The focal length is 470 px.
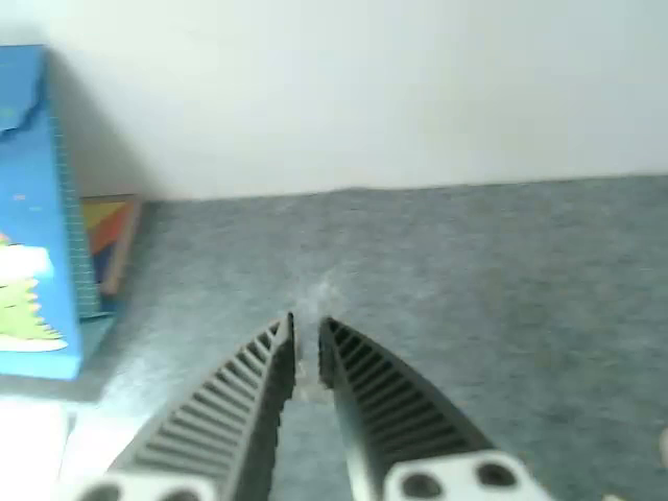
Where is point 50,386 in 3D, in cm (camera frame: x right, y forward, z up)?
(-25.1, 42.2, -12.1)

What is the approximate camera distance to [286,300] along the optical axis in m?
0.428

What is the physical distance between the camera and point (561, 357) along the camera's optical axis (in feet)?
1.180

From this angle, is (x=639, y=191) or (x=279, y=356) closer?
(x=279, y=356)

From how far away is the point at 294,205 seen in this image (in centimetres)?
48.7

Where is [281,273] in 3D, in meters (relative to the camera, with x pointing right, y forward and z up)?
(-0.048, 0.444, -0.021)

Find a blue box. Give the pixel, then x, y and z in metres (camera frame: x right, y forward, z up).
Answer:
[32,208], at (-0.239, 0.378, 0.035)

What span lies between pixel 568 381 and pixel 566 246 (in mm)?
120

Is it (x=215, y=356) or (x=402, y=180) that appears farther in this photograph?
(x=402, y=180)

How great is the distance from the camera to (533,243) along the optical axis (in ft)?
1.366

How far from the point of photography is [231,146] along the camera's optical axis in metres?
0.458

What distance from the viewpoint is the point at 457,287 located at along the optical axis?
1.330ft

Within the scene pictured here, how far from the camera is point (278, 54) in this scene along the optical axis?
1.240 feet

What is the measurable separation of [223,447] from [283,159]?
40.4cm

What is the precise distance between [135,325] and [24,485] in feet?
0.487

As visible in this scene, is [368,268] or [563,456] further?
[368,268]

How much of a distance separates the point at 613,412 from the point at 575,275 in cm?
11.2

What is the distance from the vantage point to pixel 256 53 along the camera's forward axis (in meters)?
0.378
